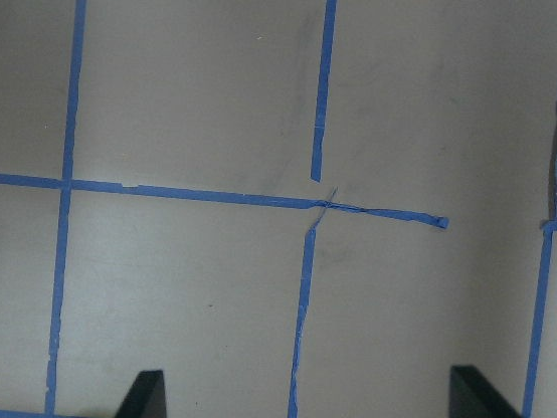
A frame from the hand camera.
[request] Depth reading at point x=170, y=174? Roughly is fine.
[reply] 459 mm.
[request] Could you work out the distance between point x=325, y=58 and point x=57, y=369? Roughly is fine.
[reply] That's roughly 408 mm.
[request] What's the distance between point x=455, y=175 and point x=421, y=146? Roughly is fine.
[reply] Straight line: 45 mm.
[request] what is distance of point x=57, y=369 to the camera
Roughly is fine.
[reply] 463 mm or so.
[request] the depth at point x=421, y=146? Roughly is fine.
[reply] I'd say 466 mm.
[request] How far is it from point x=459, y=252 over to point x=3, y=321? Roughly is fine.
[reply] My estimate is 462 mm.
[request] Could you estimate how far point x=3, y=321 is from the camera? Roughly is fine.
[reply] 459 mm, roughly.
